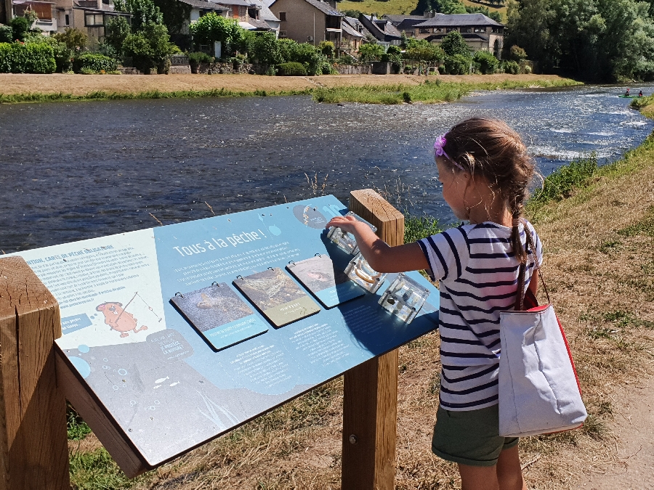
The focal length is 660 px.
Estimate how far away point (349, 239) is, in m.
2.652
